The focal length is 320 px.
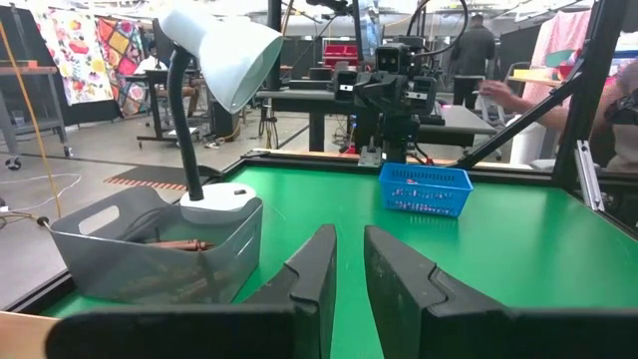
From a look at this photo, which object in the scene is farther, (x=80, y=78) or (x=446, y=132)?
(x=80, y=78)

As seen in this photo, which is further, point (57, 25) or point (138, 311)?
point (57, 25)

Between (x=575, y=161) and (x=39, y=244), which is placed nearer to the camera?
(x=575, y=161)

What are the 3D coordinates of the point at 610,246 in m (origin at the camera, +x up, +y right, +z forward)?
(-0.093, 0.417, 0.462)

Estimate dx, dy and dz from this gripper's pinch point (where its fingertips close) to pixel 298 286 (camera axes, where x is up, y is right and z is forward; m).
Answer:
(-0.002, -0.015, -0.045)

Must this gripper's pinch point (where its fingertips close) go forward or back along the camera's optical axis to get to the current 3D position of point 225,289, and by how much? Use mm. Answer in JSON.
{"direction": "forward", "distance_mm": 213}

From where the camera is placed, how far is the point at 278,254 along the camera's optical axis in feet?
1.427

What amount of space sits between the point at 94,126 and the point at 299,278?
6.526m

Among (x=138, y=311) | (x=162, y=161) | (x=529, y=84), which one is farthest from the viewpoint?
(x=162, y=161)

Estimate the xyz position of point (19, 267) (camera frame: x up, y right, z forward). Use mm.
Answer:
(-490, -1742, 1843)

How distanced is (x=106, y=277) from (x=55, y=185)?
3.461 meters

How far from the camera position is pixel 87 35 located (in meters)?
4.800

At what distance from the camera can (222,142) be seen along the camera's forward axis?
4416 mm

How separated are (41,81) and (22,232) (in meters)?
2.553

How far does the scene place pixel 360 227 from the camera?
1.676ft

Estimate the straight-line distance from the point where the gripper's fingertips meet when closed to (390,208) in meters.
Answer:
0.477

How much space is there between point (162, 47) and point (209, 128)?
115.2 centimetres

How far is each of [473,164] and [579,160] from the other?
7.78 inches

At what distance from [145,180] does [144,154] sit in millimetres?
1020

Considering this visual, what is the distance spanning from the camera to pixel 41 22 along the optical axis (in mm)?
4344

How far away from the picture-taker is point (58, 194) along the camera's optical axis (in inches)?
109.75

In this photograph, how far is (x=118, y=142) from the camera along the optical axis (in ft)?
14.769

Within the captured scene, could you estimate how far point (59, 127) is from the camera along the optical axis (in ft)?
13.311

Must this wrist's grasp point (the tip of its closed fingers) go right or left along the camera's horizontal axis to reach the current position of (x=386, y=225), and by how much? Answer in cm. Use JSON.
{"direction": "right", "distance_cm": 9.2}

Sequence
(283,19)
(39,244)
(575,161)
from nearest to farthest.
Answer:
(575,161), (283,19), (39,244)

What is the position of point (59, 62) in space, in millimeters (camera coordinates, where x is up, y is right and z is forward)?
(1726, -3767, 4584)

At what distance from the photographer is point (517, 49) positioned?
13.777ft
